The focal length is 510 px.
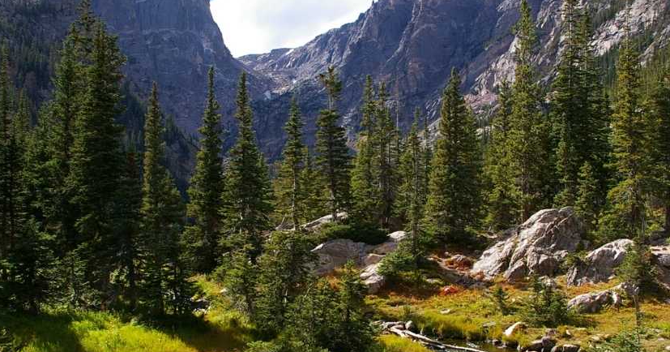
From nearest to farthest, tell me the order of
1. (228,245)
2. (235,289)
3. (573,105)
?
(235,289)
(228,245)
(573,105)

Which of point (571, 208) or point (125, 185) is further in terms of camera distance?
point (571, 208)

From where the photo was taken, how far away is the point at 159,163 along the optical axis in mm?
51606

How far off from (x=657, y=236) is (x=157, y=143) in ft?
158

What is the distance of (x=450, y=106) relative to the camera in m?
55.4

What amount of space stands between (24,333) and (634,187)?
42.6 m

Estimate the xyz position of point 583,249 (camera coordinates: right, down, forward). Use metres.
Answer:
(20.30, 5.99, 41.23)

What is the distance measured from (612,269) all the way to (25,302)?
3724 centimetres

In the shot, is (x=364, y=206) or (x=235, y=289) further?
(x=364, y=206)

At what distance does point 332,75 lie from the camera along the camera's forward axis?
5903 cm

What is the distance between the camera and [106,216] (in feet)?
104

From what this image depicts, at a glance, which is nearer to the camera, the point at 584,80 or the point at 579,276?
the point at 579,276

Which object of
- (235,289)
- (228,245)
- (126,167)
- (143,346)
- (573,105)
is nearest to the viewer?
(143,346)

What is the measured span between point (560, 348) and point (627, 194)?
66.4ft

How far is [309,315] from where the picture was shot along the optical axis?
77.4 feet

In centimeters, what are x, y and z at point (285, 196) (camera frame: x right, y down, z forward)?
(-614, 259, 6349)

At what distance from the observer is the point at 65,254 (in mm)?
33268

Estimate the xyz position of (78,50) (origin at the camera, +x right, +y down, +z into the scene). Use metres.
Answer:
(-21.14, -10.33, 42.56)

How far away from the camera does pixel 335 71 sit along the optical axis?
6133cm

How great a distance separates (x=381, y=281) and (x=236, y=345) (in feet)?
65.9

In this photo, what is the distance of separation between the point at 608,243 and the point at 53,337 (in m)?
37.9

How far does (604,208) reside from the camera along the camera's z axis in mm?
47180

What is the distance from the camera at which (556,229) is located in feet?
139
